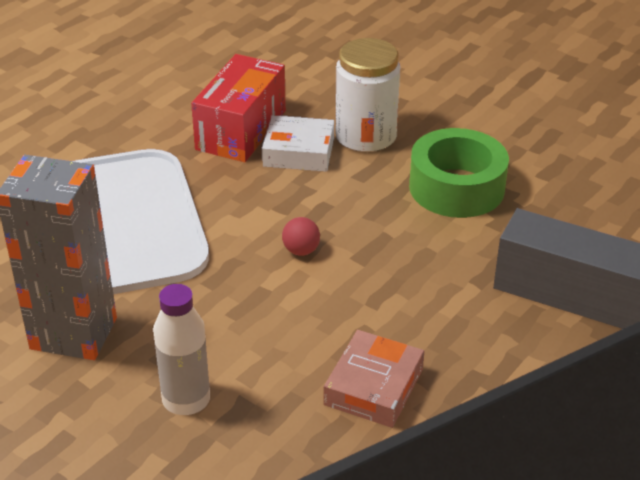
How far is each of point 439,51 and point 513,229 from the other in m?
0.491

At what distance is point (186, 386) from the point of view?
1.103 metres

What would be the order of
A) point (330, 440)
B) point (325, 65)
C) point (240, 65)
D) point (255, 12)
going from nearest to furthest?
point (330, 440) < point (240, 65) < point (325, 65) < point (255, 12)

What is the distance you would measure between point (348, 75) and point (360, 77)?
0.052 feet

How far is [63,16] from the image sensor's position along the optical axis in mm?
1720

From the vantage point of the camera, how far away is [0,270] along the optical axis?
128.8cm

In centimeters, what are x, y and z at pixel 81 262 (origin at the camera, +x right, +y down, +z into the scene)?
(-22.5, 2.1, 110.6)

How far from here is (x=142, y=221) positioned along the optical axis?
135.0cm

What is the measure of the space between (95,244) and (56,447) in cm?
19.6

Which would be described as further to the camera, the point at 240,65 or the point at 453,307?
the point at 240,65

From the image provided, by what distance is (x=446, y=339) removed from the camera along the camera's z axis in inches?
47.57

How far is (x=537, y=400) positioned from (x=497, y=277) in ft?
2.125

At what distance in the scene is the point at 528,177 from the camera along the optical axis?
4.667 ft

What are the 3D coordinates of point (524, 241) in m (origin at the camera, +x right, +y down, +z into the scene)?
(0.212, 0.002, 1.215)

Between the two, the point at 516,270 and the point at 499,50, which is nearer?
the point at 516,270

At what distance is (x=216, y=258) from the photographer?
1305 mm

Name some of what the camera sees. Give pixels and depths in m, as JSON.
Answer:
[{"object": "box", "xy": [298, 143], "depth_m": 1.426}]

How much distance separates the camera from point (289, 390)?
115.3 cm
